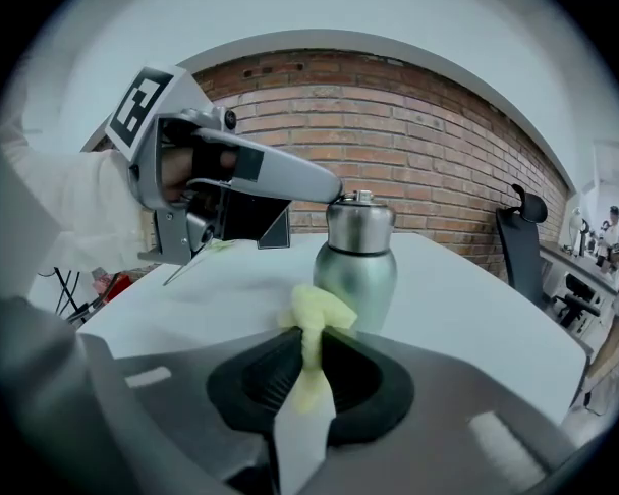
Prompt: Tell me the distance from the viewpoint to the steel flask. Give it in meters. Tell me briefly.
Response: Estimated at 0.10 m.

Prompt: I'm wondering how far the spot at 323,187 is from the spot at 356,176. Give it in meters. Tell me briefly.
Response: Roughly 0.48 m in a straight line.

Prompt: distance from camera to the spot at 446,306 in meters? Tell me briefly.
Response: 0.17 m.

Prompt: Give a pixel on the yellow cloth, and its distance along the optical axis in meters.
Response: 315,314, 0.10 m

